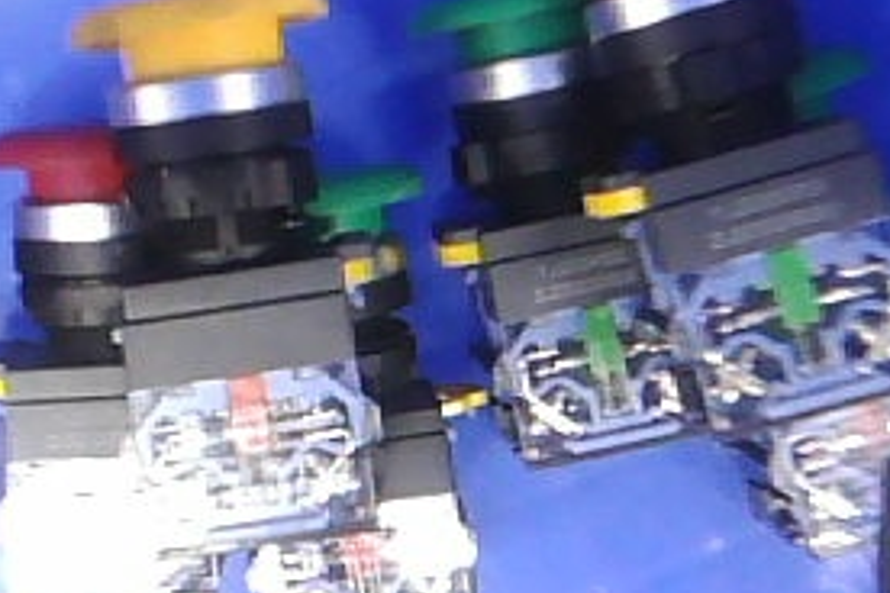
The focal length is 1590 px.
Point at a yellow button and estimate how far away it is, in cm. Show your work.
Position in the image: (198, 20)
Edge pixels: (79, 47), (319, 17)
Apparent span = √((319 − 79)² + (47 − 17)²) = 242 px
Real span ≈ 3.3 cm
Distance = focal length × real span ÷ apparent span = 1590 × 3.3 ÷ 242 = 21.7 cm
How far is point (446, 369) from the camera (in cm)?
26.6
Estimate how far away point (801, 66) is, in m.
0.216
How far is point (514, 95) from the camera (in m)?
0.241
